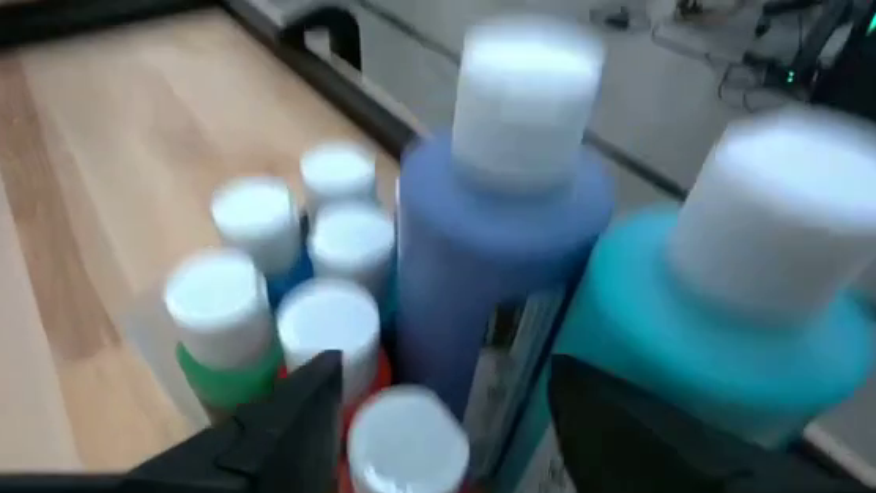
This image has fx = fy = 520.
If a grasp were aimed at the exact centre of this view, on which side of the teal white-capped bottle located at (717,315) would the gripper close, left or right?
1. left
2. right
1.
If the teal white-capped bottle located at (717,315) had been mistakenly moved to exactly where the white cap located at (408,448) is, which way would it need to go back in the image, left or right?
1. left
2. right
2.
A graduated filter darkens the photo progressively toward its top edge. Which of the teal white-capped bottle located at (717,315) or the white cap located at (408,448) gets darkened more?
1. the teal white-capped bottle
2. the white cap
1.
